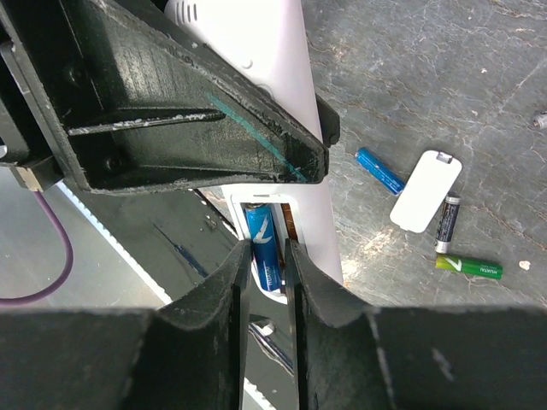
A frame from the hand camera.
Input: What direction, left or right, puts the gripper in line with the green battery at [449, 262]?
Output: Right
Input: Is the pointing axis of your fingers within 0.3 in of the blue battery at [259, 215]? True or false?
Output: False
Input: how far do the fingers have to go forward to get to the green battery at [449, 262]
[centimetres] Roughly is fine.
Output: Roughly 4 cm
